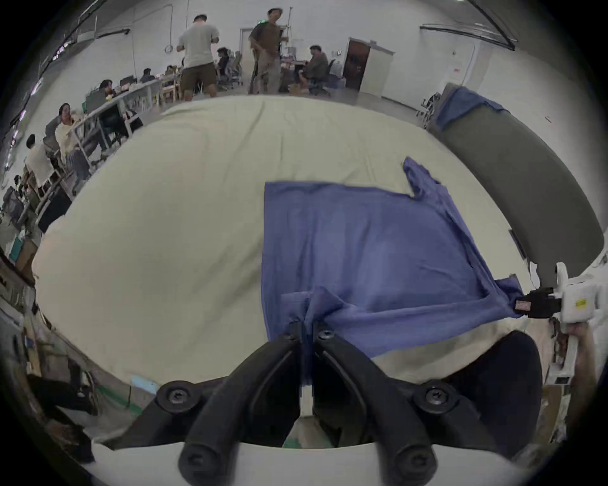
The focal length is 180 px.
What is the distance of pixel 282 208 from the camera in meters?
0.339

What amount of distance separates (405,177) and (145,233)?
702 mm

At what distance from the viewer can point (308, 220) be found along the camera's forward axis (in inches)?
12.90

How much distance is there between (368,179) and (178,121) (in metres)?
0.903

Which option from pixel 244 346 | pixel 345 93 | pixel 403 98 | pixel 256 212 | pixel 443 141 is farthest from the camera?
pixel 403 98

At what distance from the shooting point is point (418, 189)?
1.480ft

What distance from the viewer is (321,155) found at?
1.573 feet

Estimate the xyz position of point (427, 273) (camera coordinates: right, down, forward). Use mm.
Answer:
(241, 58, 297)

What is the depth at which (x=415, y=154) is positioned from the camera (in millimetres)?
637

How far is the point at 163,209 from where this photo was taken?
1.010 ft

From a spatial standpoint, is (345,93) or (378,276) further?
(345,93)

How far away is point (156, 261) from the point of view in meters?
0.246

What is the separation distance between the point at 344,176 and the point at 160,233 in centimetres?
44.0

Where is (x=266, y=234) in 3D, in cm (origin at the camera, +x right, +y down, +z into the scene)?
(-6.5, -1.6, 30.3)

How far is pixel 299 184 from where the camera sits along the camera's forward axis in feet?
1.260

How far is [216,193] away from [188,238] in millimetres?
122

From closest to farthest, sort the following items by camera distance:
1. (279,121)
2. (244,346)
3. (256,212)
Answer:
(244,346), (256,212), (279,121)

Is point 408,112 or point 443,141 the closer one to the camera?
point 443,141

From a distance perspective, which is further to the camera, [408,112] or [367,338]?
[408,112]

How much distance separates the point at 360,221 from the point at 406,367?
275 mm

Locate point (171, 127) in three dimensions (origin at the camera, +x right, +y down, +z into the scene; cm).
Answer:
(-60.0, -52.7, 55.6)

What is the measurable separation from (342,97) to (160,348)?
528.7 cm

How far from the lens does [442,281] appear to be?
11.37 inches
